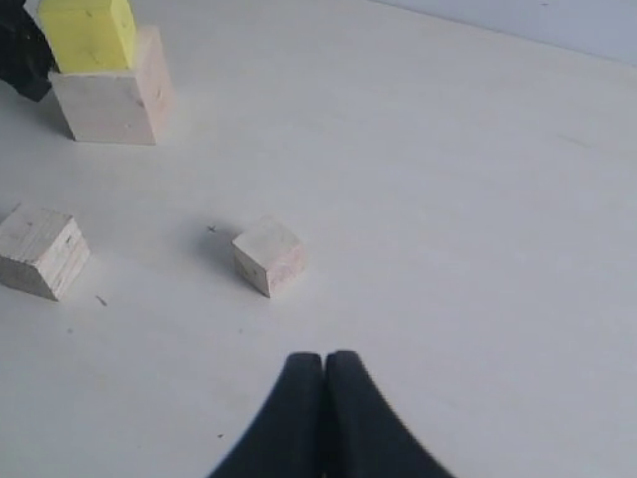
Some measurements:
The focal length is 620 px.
What gripper opening do I need for the small wooden cube at pixel column 37, row 253? Answer: 0.067 m
Work out how far the yellow cube at pixel column 84, row 8 is from the camera's viewpoint. Answer: 0.500 m
What's the camera's distance to the small wooden cube at pixel column 37, row 253? Answer: 0.458 m
